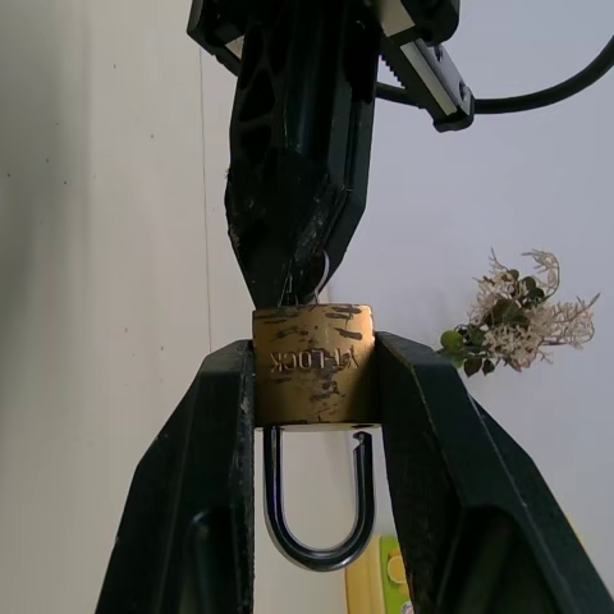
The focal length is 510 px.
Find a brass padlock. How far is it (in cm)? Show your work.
Location: (311, 348)
Edge pixels: (314, 304), (318, 428)
Span in the image = sqrt((318 - 314)^2 + (428 - 304)^2) = 124 px
True span ≈ 2.3 cm
Distance from the camera = focal length * true span / span in the image = 510 * 2.3 / 124 = 9.5 cm
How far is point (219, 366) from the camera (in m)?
0.088
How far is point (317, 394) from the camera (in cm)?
9.1
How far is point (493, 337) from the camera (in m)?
0.603
